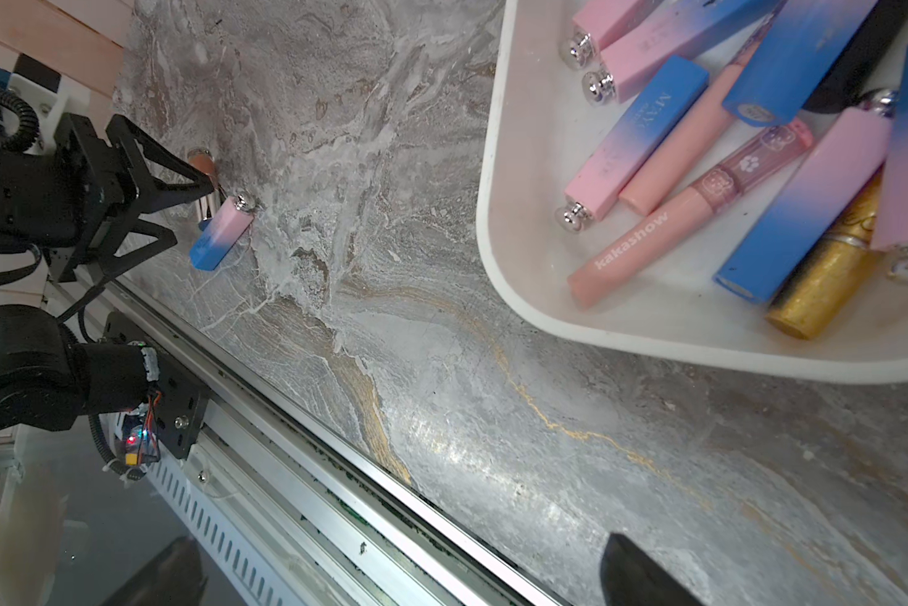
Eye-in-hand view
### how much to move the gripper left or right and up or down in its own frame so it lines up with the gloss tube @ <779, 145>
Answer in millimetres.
right by 151; up by 73

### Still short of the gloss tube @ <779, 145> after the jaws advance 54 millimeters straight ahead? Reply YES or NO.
YES

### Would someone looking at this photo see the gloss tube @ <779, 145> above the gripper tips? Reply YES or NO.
YES

